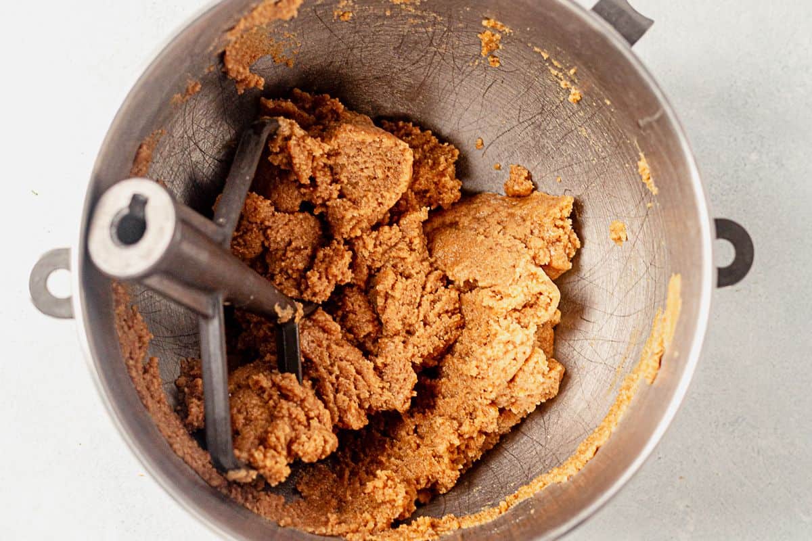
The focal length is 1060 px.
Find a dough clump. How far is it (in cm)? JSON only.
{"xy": [387, 314], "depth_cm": 41.7}
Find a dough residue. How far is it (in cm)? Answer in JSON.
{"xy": [492, 40], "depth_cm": 40.9}
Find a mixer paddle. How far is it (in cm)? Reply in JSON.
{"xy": [197, 272], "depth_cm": 34.1}
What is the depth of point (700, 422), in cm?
45.6
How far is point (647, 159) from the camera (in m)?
0.395
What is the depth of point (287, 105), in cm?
41.2
